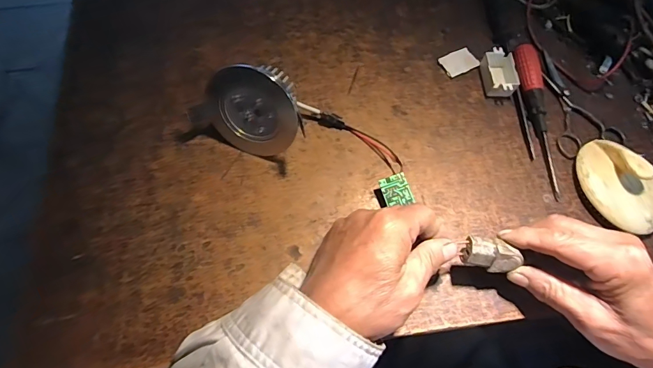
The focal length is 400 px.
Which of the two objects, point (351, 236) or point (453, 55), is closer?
point (351, 236)

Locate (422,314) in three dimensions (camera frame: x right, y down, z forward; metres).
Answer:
(0.077, 0.103, 0.324)

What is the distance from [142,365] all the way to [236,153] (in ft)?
0.581

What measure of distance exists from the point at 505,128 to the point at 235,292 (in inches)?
11.64

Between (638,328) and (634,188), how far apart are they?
14.3 cm

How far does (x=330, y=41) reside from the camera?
0.427 m

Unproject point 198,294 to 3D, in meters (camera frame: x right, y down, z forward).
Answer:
(-0.098, 0.084, 0.321)

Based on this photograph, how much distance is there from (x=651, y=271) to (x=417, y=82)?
0.254 m

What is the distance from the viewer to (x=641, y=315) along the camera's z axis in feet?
0.874

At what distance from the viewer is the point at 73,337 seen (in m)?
0.305

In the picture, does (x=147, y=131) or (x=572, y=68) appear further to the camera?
(x=572, y=68)

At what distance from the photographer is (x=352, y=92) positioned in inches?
15.83

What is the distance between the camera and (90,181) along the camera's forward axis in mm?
346

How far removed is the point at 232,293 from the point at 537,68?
36.1cm

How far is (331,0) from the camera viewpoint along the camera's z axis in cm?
45.3

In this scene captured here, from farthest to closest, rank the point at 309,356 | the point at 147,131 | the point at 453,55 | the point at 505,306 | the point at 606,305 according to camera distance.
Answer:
the point at 453,55 → the point at 147,131 → the point at 505,306 → the point at 606,305 → the point at 309,356

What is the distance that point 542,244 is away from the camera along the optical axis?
29.5cm

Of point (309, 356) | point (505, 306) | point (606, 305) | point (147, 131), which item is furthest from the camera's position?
point (147, 131)

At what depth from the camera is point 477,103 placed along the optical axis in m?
0.403

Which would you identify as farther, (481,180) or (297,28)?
(297,28)

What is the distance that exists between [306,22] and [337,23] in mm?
35

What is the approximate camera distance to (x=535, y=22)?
1.480 ft

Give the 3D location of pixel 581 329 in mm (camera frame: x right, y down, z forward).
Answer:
(185, 105, 289)
